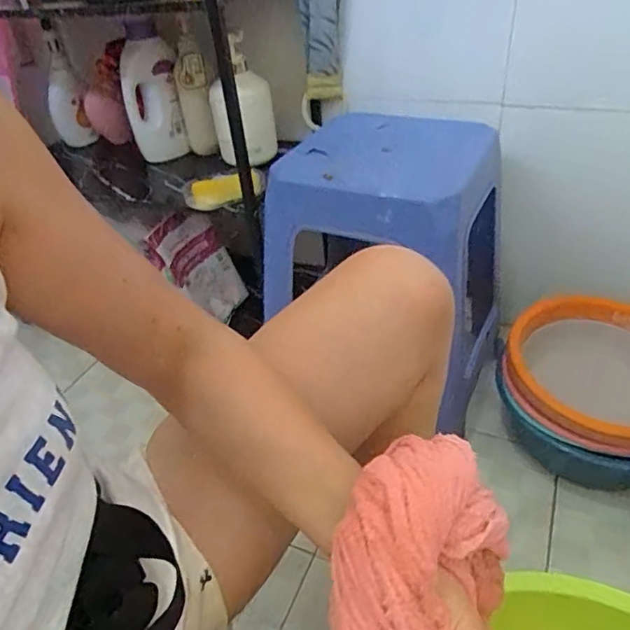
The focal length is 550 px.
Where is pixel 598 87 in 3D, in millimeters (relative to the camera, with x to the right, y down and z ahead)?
(528, -425, 1022)

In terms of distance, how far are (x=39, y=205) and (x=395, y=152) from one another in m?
0.584

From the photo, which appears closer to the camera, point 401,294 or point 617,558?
point 401,294

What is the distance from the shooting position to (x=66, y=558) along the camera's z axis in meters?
0.286

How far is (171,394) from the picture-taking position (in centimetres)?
40.3

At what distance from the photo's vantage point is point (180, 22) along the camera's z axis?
86.0 cm

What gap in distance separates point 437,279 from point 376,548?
236 millimetres

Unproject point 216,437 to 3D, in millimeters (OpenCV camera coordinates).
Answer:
(-72, 89, 399)

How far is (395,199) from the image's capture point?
66.3 cm

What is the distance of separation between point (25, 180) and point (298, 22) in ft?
2.322

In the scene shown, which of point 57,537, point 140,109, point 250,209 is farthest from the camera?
point 140,109

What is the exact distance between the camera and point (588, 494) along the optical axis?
0.766 meters

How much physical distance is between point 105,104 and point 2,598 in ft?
2.900

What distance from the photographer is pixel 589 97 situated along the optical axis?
3.411 feet

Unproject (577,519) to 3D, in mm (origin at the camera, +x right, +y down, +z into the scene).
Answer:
(368, 287, 768)

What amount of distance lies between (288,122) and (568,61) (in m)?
0.509

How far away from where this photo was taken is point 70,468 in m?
0.280

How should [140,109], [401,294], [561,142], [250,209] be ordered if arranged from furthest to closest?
[561,142] → [140,109] → [250,209] → [401,294]

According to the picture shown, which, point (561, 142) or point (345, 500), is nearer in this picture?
point (345, 500)

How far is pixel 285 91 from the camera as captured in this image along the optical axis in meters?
0.913

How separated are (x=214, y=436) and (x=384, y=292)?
0.612 feet

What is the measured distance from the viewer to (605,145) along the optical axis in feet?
3.637
